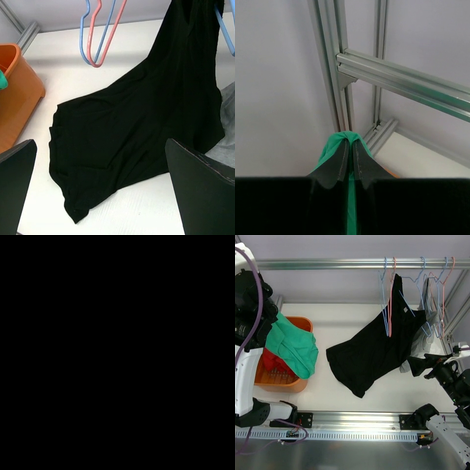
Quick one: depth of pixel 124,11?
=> 784 mm
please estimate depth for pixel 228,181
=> 84 mm
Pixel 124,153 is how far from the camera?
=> 504 mm
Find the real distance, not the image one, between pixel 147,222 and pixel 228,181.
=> 386 mm
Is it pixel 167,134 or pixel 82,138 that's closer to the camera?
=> Pixel 167,134
